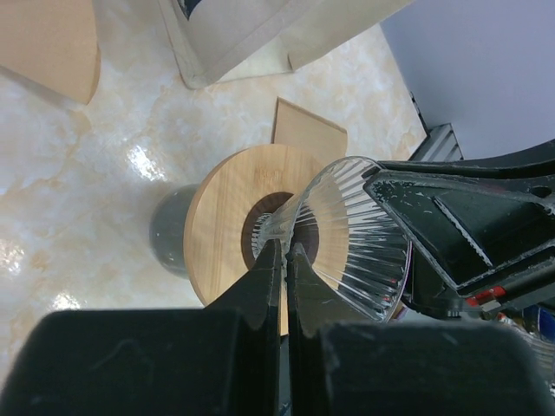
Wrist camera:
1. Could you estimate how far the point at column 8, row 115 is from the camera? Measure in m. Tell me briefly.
The depth of the point at column 8, row 115 is 0.243 metres.
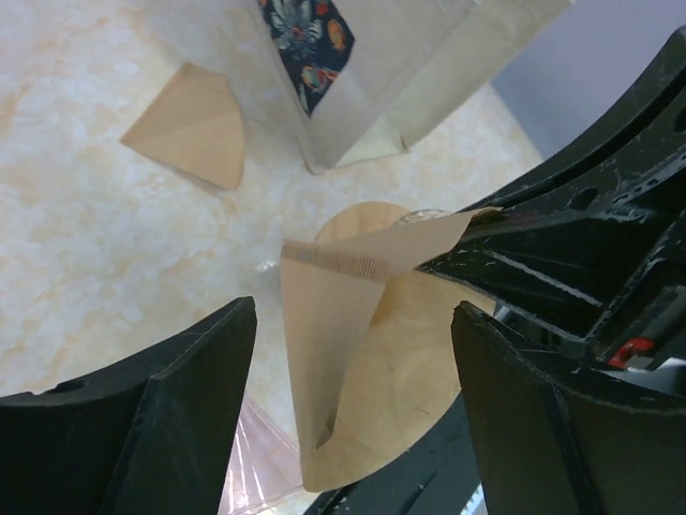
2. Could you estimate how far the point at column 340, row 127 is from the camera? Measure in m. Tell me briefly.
The depth of the point at column 340, row 127 is 0.420 metres.
